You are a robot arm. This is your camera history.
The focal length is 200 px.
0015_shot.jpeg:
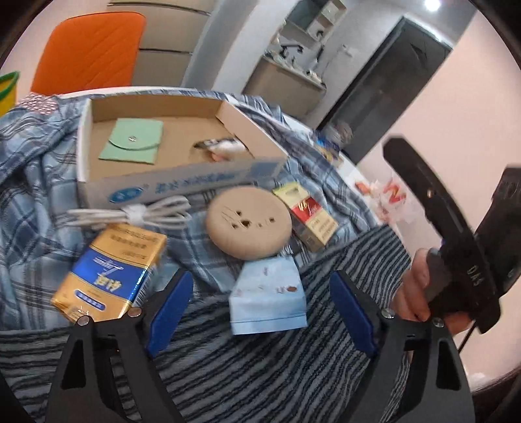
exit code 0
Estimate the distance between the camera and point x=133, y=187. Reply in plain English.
Somewhere near 0.136 m.

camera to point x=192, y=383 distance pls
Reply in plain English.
Maybe 0.073 m.

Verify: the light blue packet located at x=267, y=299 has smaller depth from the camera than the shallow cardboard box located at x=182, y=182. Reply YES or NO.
YES

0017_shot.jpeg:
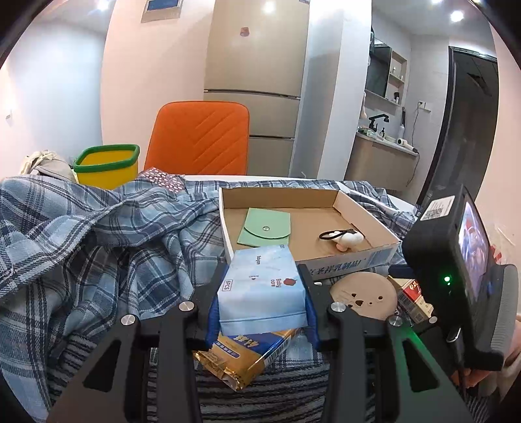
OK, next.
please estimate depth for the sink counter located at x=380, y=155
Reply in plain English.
1.314 m, roughly.

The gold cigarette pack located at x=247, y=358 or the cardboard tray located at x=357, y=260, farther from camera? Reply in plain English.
The cardboard tray is further.

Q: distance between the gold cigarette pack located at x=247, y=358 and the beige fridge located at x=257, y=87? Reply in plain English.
1.088 m

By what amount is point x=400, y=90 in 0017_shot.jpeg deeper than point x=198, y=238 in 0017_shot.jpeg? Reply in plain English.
Point x=400, y=90 in 0017_shot.jpeg is farther by 1.109 m.

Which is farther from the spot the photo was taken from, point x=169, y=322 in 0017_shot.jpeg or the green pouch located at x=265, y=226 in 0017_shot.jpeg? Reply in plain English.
It would be the green pouch located at x=265, y=226 in 0017_shot.jpeg.

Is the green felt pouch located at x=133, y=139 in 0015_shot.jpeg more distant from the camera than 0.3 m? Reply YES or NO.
NO

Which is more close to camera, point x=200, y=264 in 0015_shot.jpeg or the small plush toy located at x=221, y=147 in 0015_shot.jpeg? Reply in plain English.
Point x=200, y=264 in 0015_shot.jpeg is closest.

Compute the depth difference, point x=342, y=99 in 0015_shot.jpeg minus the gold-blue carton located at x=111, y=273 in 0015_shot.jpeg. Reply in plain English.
Around 1.549 m deeper.

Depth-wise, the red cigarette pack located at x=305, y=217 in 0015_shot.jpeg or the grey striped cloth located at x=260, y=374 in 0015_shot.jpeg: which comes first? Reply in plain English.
The grey striped cloth, by the look of it.

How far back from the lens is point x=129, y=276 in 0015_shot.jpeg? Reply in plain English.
0.094 m.

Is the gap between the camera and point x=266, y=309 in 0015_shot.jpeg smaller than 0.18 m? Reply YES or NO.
YES

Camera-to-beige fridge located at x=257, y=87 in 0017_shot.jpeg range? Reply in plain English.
0.881 m from the camera.

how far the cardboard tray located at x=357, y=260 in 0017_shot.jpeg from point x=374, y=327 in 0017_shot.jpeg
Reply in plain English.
~0.177 m

